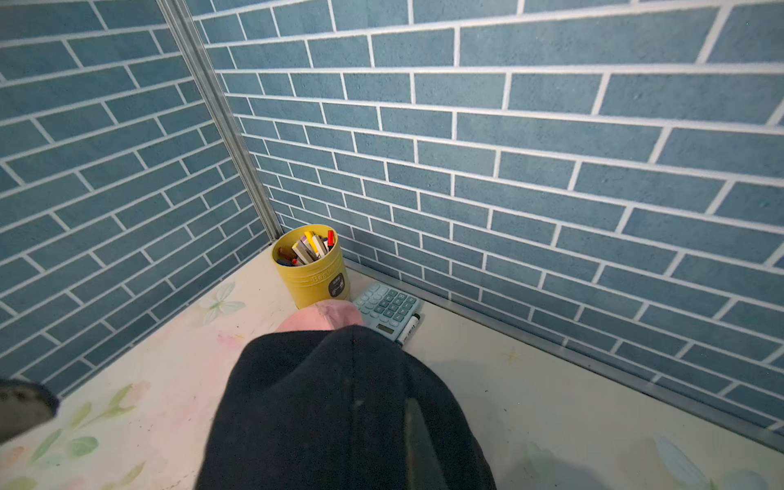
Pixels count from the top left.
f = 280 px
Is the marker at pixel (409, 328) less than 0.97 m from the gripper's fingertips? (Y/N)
Y
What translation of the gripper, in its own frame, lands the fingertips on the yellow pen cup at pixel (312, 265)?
0.140 m left / 0.130 m down / 0.332 m forward
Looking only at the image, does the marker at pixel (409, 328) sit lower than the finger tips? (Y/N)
N
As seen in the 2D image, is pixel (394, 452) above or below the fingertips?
below
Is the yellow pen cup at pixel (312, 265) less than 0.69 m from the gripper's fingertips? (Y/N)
Y
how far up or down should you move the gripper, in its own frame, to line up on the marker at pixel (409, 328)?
0.256 m down
